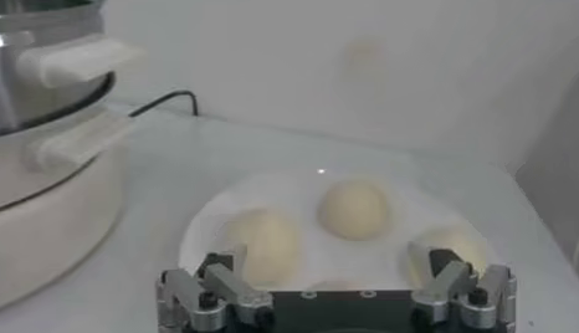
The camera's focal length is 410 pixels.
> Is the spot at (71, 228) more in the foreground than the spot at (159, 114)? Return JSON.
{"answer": true}
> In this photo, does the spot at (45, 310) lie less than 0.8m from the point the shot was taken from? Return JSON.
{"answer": true}
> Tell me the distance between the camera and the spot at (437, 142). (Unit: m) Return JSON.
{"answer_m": 0.649}
